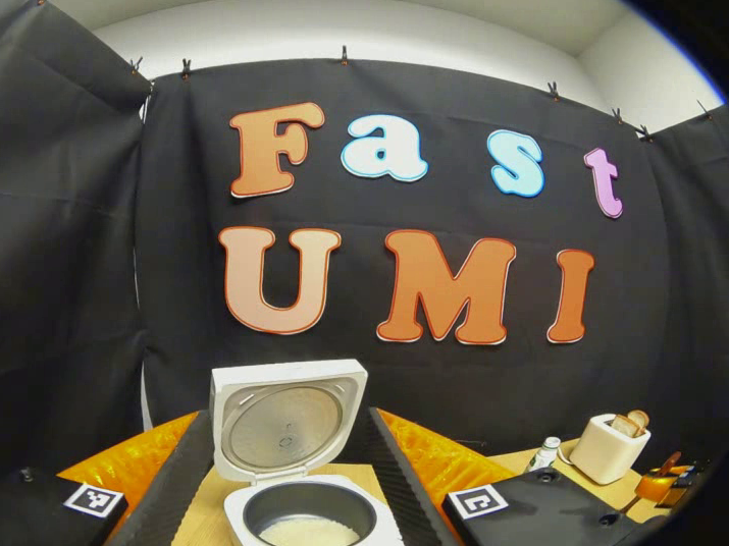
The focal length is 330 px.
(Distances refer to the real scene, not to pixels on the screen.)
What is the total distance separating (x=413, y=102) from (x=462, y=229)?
46.2 cm

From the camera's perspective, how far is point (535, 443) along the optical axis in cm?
83.7

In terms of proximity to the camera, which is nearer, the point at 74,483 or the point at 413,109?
the point at 74,483

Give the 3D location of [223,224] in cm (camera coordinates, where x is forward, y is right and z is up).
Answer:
(83.0, -38.4, 15.7)

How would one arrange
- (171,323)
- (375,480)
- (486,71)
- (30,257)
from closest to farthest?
(30,257) < (375,480) < (171,323) < (486,71)

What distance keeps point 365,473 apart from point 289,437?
15.92 inches

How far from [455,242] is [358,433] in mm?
649

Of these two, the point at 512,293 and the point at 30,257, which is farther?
the point at 512,293

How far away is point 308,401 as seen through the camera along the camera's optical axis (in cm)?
43.6

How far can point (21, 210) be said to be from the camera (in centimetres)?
36.8

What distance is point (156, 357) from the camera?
0.81 metres

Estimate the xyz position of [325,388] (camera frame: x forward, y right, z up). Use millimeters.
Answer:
(443, -51, -191)

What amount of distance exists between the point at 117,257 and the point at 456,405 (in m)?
1.08

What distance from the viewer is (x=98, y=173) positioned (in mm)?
617

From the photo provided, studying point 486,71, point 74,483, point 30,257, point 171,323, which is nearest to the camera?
point 74,483

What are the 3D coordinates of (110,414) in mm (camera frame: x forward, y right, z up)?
(603, -666, -447)

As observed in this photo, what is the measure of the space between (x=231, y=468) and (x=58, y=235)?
0.68 meters

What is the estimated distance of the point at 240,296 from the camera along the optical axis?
827 mm

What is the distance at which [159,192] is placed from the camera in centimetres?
81.2

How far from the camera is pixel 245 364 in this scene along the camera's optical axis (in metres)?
0.82

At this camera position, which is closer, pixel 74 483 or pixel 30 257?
pixel 74 483

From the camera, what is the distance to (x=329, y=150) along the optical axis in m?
0.84

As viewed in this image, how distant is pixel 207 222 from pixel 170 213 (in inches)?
4.91
